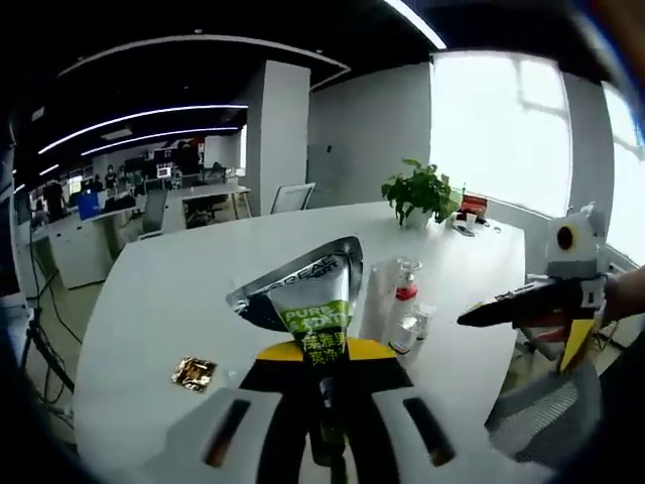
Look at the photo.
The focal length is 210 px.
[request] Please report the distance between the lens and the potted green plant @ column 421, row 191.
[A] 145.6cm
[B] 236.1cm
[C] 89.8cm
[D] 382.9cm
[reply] [C] 89.8cm
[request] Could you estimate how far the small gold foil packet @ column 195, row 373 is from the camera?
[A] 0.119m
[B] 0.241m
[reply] [B] 0.241m
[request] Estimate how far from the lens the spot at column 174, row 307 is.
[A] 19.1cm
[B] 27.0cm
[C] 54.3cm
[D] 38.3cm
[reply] [D] 38.3cm
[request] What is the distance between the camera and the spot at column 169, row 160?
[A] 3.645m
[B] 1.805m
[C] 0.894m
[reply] [A] 3.645m
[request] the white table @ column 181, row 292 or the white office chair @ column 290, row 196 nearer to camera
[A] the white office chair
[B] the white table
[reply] [B] the white table
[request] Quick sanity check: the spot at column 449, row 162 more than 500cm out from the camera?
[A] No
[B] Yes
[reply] [A] No
